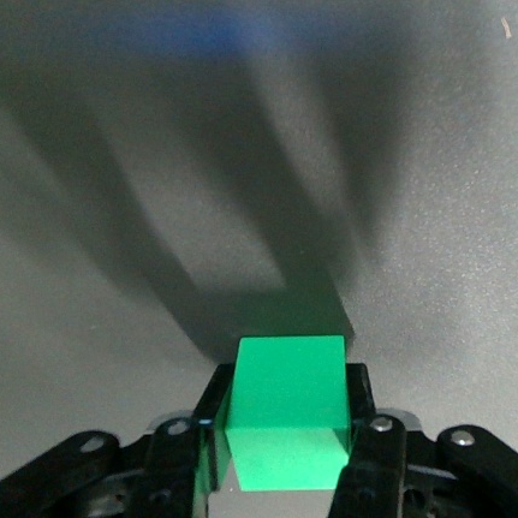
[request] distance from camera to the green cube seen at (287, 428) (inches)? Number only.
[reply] 5
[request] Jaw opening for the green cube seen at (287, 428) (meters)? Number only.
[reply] 0.03
